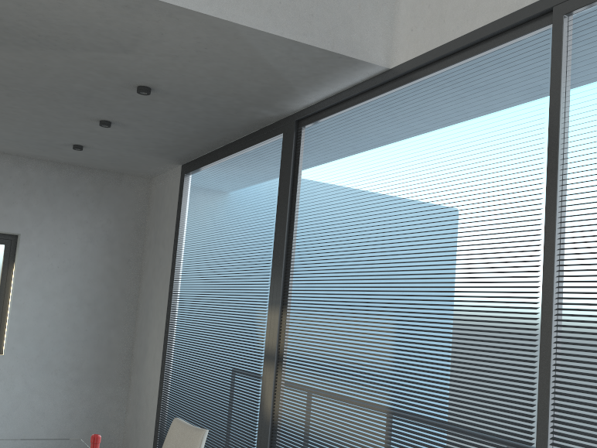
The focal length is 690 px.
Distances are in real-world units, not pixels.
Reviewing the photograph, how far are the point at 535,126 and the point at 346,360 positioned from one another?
1483 millimetres

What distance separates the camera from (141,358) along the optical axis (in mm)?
6248

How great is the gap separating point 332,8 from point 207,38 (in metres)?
0.60

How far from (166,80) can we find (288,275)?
1.32 meters

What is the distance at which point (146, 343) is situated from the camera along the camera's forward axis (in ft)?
20.3

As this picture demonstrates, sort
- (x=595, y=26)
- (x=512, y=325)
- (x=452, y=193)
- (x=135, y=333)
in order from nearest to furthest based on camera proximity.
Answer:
(x=595, y=26)
(x=512, y=325)
(x=452, y=193)
(x=135, y=333)

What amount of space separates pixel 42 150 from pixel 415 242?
3959mm

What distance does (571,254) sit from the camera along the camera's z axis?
232 cm

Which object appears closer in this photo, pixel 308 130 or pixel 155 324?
pixel 308 130

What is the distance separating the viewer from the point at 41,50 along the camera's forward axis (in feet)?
11.5

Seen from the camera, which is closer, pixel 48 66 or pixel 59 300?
pixel 48 66

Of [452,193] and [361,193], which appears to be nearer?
[452,193]

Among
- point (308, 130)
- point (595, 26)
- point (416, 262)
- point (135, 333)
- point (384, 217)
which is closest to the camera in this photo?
point (595, 26)

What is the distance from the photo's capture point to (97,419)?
6332 millimetres

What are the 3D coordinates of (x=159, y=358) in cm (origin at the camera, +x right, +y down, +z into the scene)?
(-119, 115, 581)

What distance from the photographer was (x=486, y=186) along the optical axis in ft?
9.01

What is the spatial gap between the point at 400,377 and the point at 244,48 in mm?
1686

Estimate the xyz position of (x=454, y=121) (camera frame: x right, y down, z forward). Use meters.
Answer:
(0.67, -0.44, 2.97)

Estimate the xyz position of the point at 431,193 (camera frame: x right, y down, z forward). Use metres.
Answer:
(0.58, -0.14, 3.04)

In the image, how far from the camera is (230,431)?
442cm

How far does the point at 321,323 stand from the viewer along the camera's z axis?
368cm

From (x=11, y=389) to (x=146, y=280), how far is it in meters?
1.52

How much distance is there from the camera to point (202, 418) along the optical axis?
4837 mm
